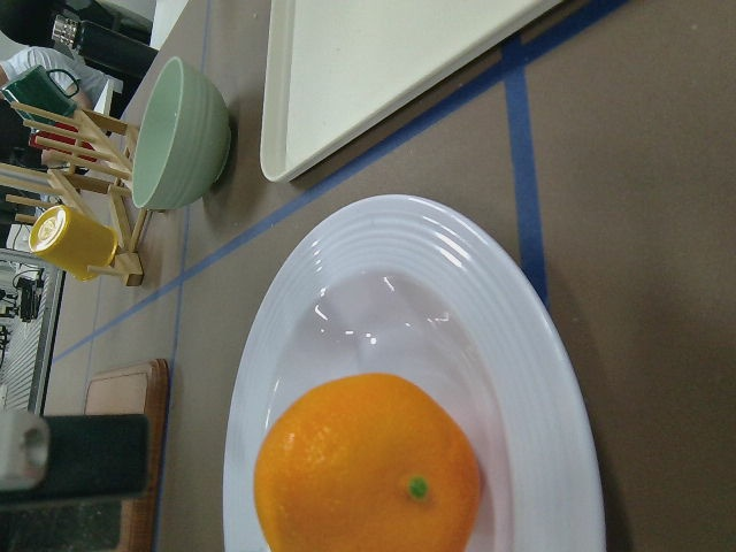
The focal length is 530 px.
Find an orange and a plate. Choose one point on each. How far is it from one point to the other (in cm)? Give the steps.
Orange: at (366, 468), depth ≈ 15.5 cm
Plate: at (397, 286), depth ≈ 21.4 cm
Gap across the image ≈ 5.3 cm
Depth gap = 21.4 - 15.5 = 5.9 cm
Distance = √(gap across the image² + depth gap²) = √(5.3² + 5.9²) = 7.9 cm
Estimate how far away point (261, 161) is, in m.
0.370
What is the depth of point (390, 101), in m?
0.258
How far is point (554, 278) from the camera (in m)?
0.185
